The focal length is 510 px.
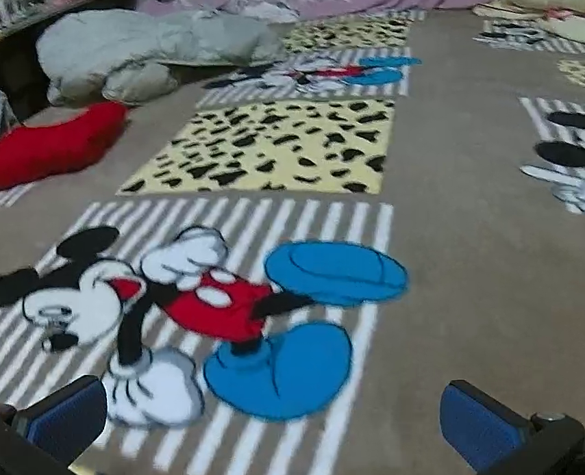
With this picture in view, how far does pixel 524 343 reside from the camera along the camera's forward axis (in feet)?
0.968

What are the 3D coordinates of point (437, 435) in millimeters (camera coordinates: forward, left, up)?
(253, -79, -106)

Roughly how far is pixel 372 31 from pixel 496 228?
802mm

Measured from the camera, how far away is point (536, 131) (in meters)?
0.535

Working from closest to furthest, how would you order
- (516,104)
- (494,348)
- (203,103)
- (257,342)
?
(494,348), (257,342), (516,104), (203,103)

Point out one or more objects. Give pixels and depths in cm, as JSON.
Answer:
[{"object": "cluttered shelf", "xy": [6, 11], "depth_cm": 162.6}, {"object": "red garment", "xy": [51, 145], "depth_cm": 65.7}]

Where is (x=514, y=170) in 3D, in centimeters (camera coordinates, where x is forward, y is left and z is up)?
(47.0, -22.0, 6.8)

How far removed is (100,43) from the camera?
0.890m

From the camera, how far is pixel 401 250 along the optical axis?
1.296 feet

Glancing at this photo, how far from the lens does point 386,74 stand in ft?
2.539

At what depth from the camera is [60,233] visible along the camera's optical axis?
0.515 meters

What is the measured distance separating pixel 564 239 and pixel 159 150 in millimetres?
513

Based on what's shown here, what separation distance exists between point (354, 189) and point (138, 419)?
29.4 cm

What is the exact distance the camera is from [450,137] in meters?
0.551

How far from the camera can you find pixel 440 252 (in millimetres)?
384

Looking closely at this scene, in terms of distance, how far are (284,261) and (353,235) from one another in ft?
0.204

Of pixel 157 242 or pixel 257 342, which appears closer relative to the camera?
pixel 257 342

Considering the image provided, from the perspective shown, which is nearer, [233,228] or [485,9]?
[233,228]
